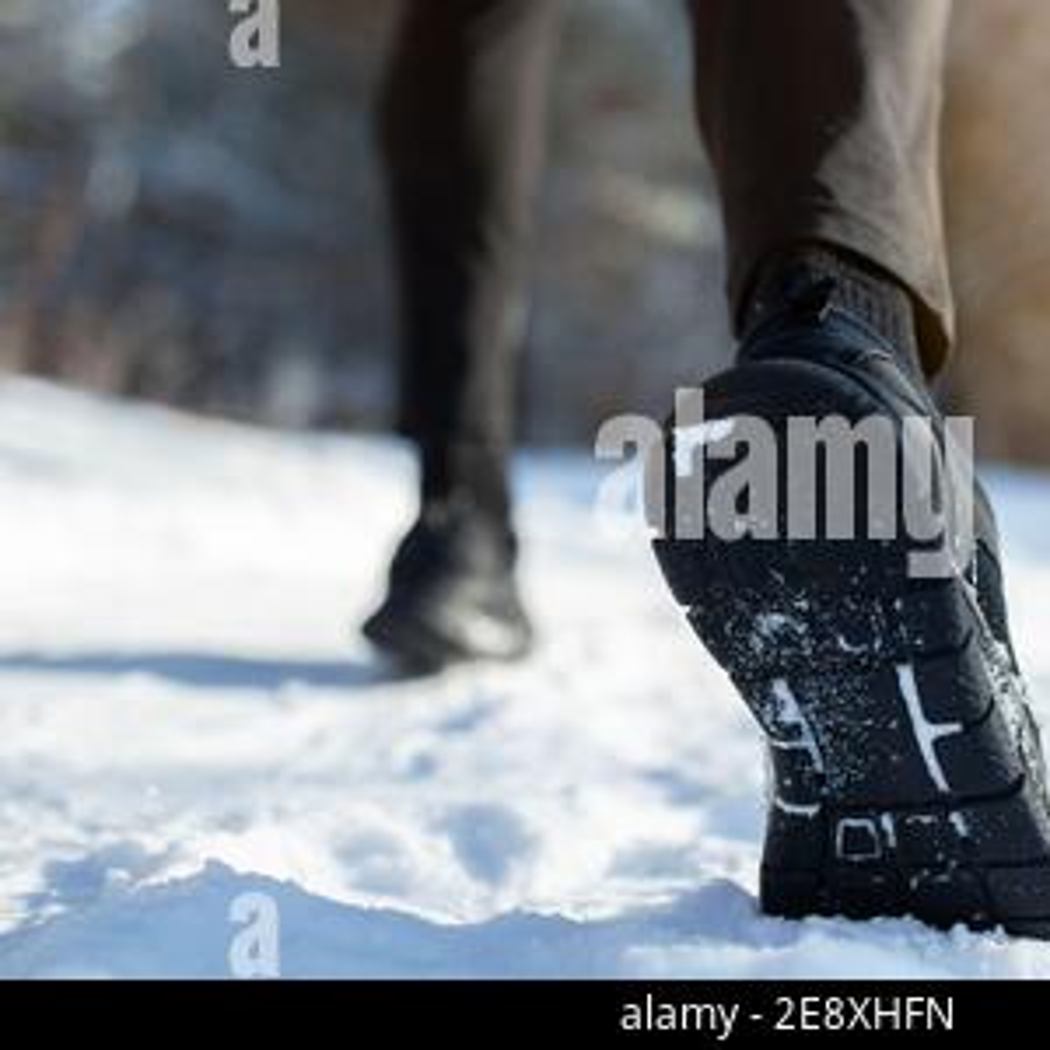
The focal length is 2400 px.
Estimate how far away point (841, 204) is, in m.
1.075
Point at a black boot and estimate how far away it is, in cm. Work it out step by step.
Location: (869, 645)
Endpoints: (764, 288), (946, 925)
Apparent size = sqrt((946 - 764)^2 + (925 - 288)^2) = 662 px
True size ≈ 27.0 cm
Depth = focal length * true size / apparent size = 2400 * 27.0 / 662 = 97.9 cm
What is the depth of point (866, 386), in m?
0.964
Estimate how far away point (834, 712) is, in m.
0.978
